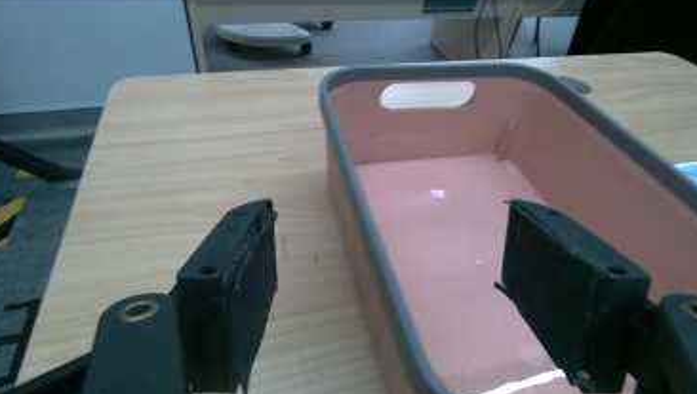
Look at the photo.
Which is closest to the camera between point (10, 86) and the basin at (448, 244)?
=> the basin at (448, 244)
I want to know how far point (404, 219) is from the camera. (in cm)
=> roughly 32.0 centimeters
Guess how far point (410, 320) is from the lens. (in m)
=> roughly 0.153 meters
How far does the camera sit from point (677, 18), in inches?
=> roughly 47.4 inches
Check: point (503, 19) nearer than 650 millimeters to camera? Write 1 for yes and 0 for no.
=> 0
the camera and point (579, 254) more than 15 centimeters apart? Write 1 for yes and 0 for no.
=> 0
